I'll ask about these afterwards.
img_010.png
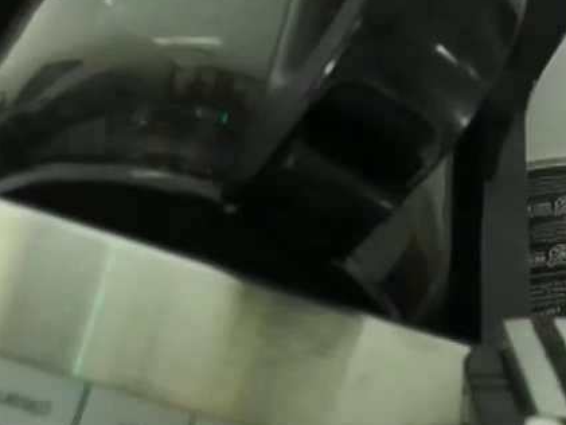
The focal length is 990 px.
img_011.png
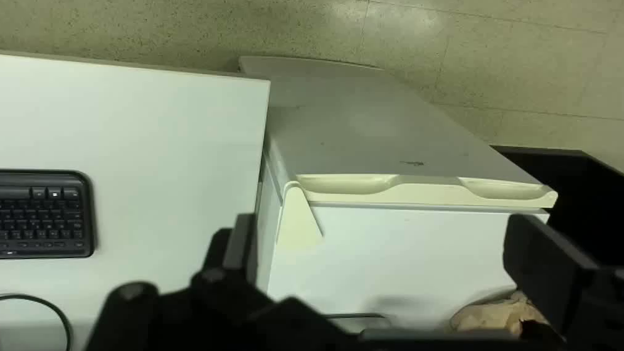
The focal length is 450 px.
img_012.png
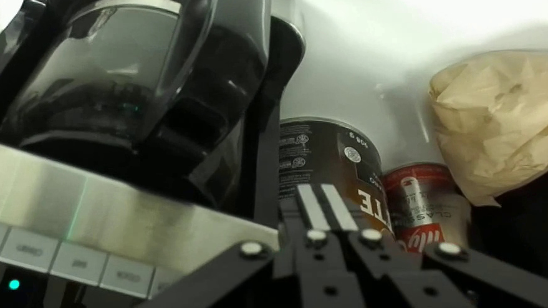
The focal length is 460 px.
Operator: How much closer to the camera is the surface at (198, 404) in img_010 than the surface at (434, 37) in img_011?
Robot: 53.8 inches
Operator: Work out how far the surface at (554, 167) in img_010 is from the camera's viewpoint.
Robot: 17.8 inches
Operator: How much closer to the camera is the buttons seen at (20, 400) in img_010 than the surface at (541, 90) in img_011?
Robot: 61.0 inches
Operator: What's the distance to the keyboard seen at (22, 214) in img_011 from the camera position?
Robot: 29.8 inches
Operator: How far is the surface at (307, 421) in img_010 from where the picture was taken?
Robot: 6.4 inches
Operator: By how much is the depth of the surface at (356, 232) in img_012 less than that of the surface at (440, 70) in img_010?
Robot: 2.6 inches
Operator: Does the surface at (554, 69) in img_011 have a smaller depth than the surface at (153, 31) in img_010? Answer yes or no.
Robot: no
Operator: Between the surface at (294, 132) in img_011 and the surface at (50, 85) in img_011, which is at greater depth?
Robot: the surface at (294, 132) in img_011
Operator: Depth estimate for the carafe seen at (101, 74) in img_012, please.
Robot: 10.2 inches
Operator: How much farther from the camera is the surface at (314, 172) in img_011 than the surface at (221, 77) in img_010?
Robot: 17.7 inches
